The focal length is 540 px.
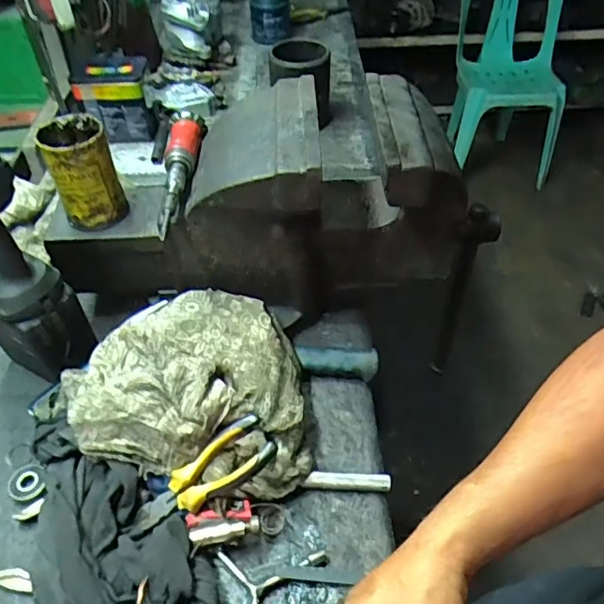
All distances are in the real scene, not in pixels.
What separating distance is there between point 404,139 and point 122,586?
504mm

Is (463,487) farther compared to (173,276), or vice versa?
(173,276)

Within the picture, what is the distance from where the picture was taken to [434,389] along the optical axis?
1601 millimetres

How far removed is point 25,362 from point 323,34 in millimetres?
1041

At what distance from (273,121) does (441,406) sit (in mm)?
1225

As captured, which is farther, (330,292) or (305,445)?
(330,292)

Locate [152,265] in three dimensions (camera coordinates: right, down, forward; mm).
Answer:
(-192, -46, 696)

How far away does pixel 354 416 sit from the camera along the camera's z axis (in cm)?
66.3

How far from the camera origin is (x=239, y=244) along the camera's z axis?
2.100 ft

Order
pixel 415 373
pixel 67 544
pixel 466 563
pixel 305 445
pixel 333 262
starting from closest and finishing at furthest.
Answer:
1. pixel 466 563
2. pixel 67 544
3. pixel 305 445
4. pixel 333 262
5. pixel 415 373

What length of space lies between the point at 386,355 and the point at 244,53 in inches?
34.04

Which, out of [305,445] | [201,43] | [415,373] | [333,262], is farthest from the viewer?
[415,373]

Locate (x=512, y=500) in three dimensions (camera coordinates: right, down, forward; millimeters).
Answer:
(152, 143, 391)

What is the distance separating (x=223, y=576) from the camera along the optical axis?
0.55m

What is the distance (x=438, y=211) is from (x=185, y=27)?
808mm

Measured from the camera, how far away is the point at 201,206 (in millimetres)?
597

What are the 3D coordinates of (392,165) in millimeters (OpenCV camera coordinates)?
(93, -140, 555)

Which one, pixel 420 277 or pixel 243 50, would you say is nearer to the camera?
pixel 420 277

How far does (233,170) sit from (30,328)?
28.8 centimetres

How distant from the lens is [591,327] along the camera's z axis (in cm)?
221.0

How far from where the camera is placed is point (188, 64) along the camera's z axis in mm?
1151

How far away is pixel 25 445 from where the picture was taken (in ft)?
2.09

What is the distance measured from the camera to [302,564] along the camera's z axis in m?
0.55
